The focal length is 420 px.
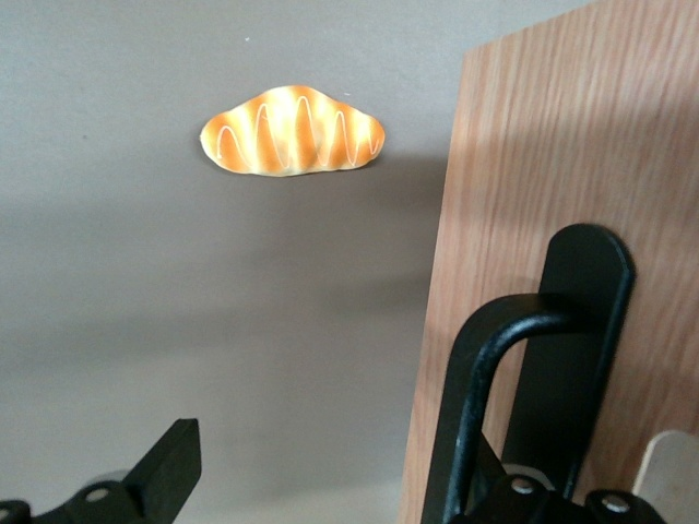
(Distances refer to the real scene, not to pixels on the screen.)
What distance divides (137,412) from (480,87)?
1.217ft

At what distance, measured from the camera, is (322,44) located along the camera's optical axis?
31.8 centimetres

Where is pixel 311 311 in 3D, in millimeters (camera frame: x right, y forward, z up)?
(-37, 379, -39)

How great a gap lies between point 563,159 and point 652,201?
3.3 cm

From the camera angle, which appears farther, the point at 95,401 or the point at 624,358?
the point at 95,401

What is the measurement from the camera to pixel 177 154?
317 mm

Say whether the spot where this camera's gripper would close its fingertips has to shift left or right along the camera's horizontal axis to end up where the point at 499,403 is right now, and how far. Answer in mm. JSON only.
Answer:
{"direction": "right", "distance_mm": 67}

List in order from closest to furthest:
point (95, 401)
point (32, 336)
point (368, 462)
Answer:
point (32, 336)
point (95, 401)
point (368, 462)

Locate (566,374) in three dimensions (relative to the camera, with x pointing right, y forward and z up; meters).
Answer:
(0.065, 0.128, -0.032)

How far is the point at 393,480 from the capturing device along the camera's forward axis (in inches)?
18.12

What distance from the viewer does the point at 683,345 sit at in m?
0.102

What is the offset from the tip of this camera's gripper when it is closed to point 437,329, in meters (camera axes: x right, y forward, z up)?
(0.052, 0.039, 0.023)

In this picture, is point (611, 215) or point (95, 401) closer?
point (611, 215)

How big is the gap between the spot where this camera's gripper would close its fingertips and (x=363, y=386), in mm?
260

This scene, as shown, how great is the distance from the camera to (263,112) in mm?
291

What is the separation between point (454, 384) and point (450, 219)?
9.2 cm

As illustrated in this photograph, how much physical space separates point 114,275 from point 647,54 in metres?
0.351

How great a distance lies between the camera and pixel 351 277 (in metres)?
0.378

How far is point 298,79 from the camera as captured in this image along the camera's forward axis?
32.1 centimetres

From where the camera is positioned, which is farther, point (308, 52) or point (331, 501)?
point (331, 501)

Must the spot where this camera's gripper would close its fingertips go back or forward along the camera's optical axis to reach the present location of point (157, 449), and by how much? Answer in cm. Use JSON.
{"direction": "back", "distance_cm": 4.1}

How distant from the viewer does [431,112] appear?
1.155ft

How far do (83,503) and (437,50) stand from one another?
357 millimetres

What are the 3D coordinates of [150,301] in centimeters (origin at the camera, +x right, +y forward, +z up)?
(-16.5, 34.4, -2.7)

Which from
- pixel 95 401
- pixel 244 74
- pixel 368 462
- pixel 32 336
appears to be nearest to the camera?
pixel 244 74

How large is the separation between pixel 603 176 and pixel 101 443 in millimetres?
428

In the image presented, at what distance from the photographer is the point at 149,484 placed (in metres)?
0.111
